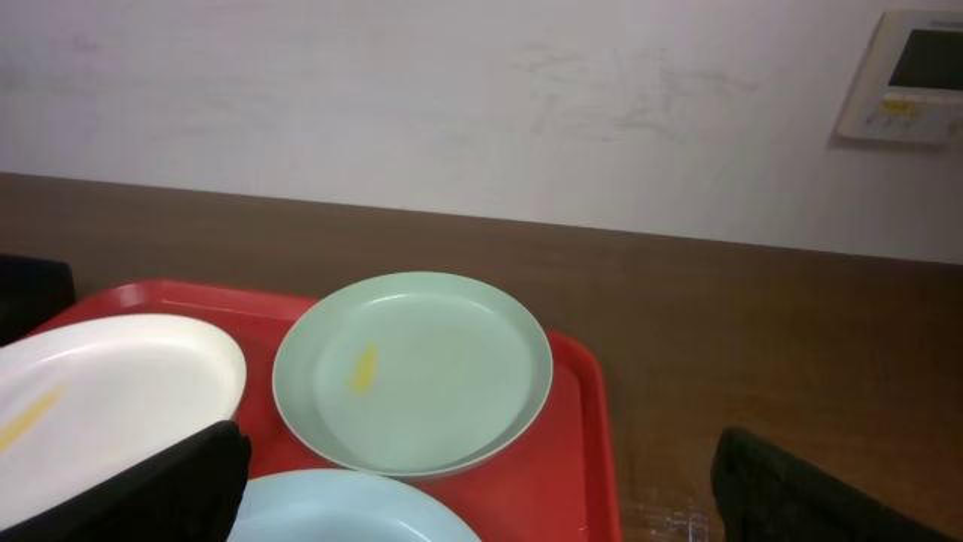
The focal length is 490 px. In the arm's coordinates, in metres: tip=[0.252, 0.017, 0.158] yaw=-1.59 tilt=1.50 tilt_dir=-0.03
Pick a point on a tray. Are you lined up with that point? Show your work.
Tray: pixel (536, 496)
Going straight down, the gripper lands: below the image
Gap right in the image ≈ 0.043 m
Gap up in the image ≈ 0.113 m
Image right, in the arm's axes = (cos(yaw), sin(yaw)) = (cos(-1.59), sin(-1.59)) = (-0.019, -1.000)
Image up, in the arm's axes = (-sin(yaw), cos(yaw)) = (1.000, -0.019)
Move = gap right · image right + gap up · image up = 0.043 · (-0.019, -1.000) + 0.113 · (1.000, -0.019) = (0.112, -0.045) m
Goal = tip + move = (0.252, 0.017) + (0.112, -0.045) = (0.364, -0.028) m
Length of the move = √(0.112² + (-0.045)²) = 0.121 m
Lined up (within 0.02 m)? 0.121 ≥ 0.02, so no
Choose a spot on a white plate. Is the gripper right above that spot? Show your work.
White plate: pixel (118, 383)
Going straight down, the gripper lands: below the image
Gap right in the image ≈ -0.236 m
Gap up in the image ≈ 0.183 m
Image right, in the arm's axes = (cos(yaw), sin(yaw)) = (cos(-1.59), sin(-1.59)) = (-0.019, -1.000)
Image up, in the arm's axes = (-sin(yaw), cos(yaw)) = (1.000, -0.019)
Move = gap right · image right + gap up · image up = -0.236 · (-0.019, -1.000) + 0.183 · (1.000, -0.019) = (0.187, 0.233) m
Goal = tip + move = (0.252, 0.017) + (0.187, 0.233) = (0.439, 0.250) m
Length of the move = √(0.187² + 0.233²) = 0.299 m
Lined up (within 0.02 m)? 0.299 ≥ 0.02, so no
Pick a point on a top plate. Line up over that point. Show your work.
Top plate: pixel (413, 366)
Going straight down, the gripper lands: below the image
Gap right in the image ≈ -0.038 m
Gap up in the image ≈ 0.208 m
Image right, in the arm's axes = (cos(yaw), sin(yaw)) = (cos(-1.59), sin(-1.59)) = (-0.019, -1.000)
Image up, in the arm's axes = (-sin(yaw), cos(yaw)) = (1.000, -0.019)
Move = gap right · image right + gap up · image up = -0.038 · (-0.019, -1.000) + 0.208 · (1.000, -0.019) = (0.209, 0.034) m
Goal = tip + move = (0.252, 0.017) + (0.209, 0.034) = (0.461, 0.051) m
Length of the move = √(0.209² + 0.034²) = 0.212 m
Already lined up (within 0.02 m)? 0.212 ≥ 0.02, so no
